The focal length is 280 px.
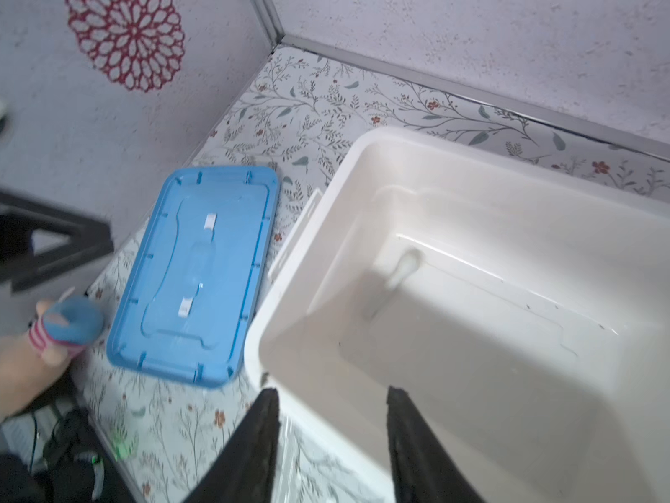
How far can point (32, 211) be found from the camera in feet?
0.571

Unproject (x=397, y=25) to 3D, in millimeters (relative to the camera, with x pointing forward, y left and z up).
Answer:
(461, -104, 354)

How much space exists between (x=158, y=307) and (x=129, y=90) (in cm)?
35.9

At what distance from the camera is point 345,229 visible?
0.280m

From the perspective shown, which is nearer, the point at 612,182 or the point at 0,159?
the point at 612,182

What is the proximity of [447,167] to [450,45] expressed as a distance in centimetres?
31.5

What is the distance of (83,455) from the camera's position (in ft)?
1.309

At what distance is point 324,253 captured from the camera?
263mm

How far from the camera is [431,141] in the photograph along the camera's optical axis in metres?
0.240

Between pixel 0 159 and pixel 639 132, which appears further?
pixel 0 159

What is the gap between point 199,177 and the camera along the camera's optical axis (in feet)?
1.723

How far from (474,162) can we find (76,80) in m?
0.581

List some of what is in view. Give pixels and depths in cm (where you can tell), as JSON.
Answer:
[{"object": "clear glass tube", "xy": [401, 269]}, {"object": "white bin", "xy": [303, 283], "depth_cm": 24.9}, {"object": "blue lid", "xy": [194, 275], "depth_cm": 46.2}]

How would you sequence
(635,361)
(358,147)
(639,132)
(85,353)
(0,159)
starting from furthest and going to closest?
1. (85,353)
2. (0,159)
3. (639,132)
4. (635,361)
5. (358,147)

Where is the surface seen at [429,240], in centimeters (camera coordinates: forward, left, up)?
(38.5, -12.8, 1.5)

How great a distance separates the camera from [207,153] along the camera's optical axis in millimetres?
553

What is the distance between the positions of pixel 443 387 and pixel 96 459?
1.579 feet

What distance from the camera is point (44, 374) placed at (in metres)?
0.412
